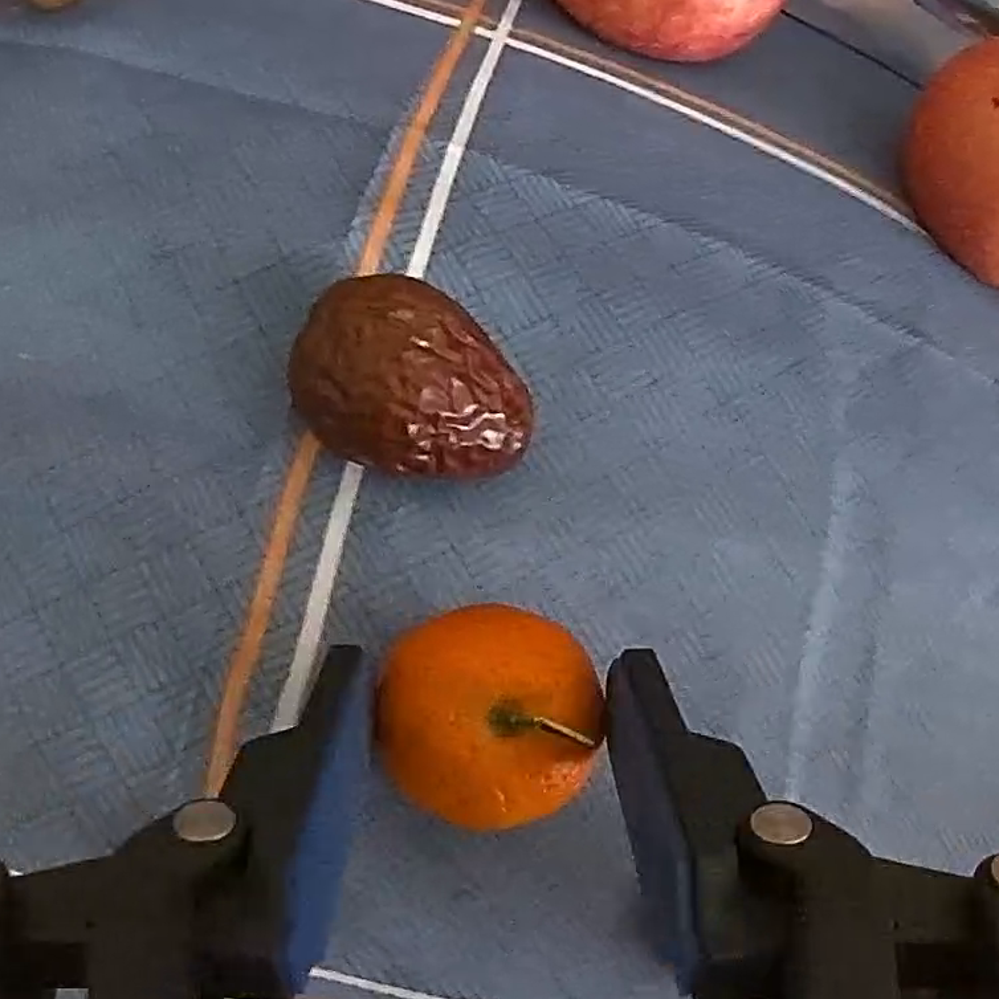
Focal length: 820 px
### Estimate depth: the tangerine @ (493,708).
(A) 11.0 cm
(B) 6.4 cm
(A) 11.0 cm

### how far the tangerine @ (493,708) from the wrinkled dark fruit @ (398,378)
(A) 5.5 cm
(B) 10.6 cm
(A) 5.5 cm

### Let me know the depth of the wrinkled dark fruit @ (398,378).
(A) 13.1 cm
(B) 6.6 cm
(C) 26.2 cm
(A) 13.1 cm

### Tell me if the wrinkled dark fruit @ (398,378) would slide into a 8 cm opening without touching the sides.
(A) No
(B) Yes
(B) Yes

